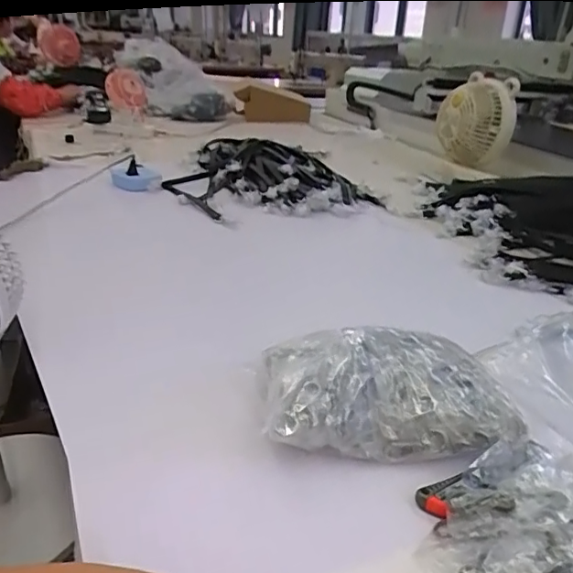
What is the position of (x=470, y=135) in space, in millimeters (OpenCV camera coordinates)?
(496, -407, 1427)

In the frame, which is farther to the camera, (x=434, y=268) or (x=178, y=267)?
(x=178, y=267)

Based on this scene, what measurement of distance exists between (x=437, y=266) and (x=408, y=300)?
0.526ft

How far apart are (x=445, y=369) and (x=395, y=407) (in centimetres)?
6.5

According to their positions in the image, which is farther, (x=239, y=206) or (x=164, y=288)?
(x=164, y=288)

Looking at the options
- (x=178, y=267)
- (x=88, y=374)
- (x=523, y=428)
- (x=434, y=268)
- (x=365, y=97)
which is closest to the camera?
(x=523, y=428)

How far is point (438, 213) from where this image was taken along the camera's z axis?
1153 mm

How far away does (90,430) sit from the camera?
5.103 feet

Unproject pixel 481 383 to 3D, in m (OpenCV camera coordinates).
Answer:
(0.189, 0.094, 0.513)

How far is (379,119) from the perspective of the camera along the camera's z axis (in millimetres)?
1927

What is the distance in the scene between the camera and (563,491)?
1.411 feet

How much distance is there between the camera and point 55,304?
1348 mm

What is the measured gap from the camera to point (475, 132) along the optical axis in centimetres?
142.1

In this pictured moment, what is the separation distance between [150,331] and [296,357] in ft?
3.352

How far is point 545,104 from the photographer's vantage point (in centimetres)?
191.9

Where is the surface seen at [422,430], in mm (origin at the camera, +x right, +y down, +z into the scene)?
(127, 134, 492)

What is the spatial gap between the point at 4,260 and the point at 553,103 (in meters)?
1.932

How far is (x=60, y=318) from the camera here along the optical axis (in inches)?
54.59

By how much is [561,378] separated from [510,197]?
27.09 inches

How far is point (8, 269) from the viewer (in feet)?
1.937

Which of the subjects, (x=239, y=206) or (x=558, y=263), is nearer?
(x=558, y=263)

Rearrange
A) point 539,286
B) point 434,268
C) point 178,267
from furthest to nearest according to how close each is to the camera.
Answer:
1. point 178,267
2. point 434,268
3. point 539,286

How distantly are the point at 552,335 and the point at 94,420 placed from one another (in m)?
1.310
